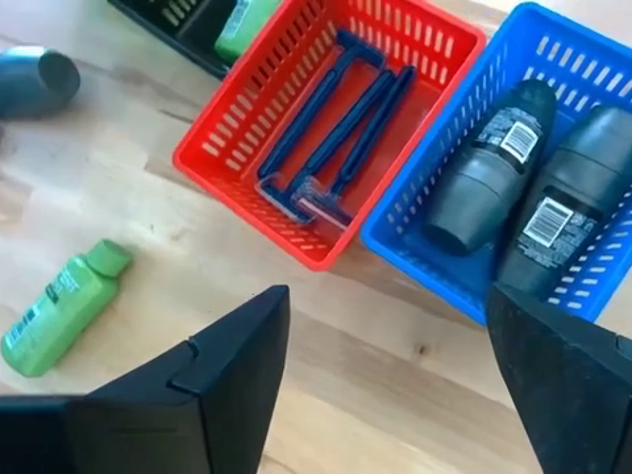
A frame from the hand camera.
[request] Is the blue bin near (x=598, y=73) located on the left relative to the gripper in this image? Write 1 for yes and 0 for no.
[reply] 0
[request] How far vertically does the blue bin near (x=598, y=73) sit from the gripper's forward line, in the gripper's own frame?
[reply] Up by 58 millimetres.
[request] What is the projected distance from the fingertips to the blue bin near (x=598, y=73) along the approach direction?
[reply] 147 millimetres.
